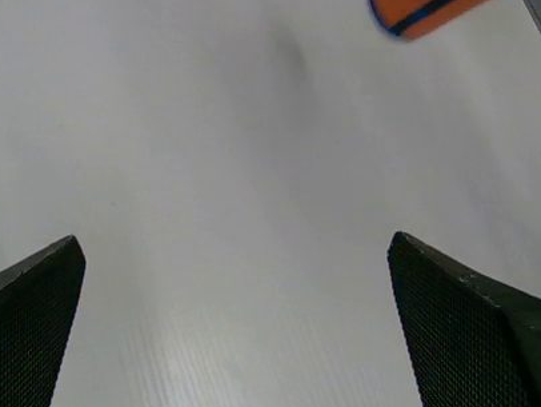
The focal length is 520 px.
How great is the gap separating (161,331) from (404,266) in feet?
0.692

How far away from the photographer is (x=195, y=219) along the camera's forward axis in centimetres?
34.7

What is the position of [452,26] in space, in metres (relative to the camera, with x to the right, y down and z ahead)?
(0.201, -0.197, 0.580)

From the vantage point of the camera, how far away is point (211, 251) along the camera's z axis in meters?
0.345

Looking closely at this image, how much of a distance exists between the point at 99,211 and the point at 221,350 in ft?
0.378

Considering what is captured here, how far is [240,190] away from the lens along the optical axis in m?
0.372

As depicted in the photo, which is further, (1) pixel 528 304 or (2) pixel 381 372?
(2) pixel 381 372

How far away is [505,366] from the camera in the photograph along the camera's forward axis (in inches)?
3.39

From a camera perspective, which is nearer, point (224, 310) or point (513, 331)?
point (513, 331)

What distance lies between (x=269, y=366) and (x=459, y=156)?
287mm

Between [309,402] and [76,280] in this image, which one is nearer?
[76,280]

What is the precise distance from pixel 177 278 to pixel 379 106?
0.831 ft

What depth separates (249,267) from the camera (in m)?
0.356

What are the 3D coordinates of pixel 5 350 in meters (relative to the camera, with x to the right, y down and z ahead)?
(-0.051, 0.028, 0.099)

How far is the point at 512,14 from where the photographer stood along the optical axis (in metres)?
0.654

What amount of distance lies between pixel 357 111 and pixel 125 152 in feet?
0.702

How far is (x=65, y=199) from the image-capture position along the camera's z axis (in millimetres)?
309

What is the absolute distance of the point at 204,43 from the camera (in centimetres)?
40.0

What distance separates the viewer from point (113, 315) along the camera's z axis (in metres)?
0.302

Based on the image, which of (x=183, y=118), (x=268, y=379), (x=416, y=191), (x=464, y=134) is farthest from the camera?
(x=464, y=134)

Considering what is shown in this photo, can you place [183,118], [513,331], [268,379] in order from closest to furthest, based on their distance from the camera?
[513,331] → [268,379] → [183,118]

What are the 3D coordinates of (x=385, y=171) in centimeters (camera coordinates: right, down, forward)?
(9.8, -2.8, 45.0)

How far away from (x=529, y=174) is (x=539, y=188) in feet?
0.058
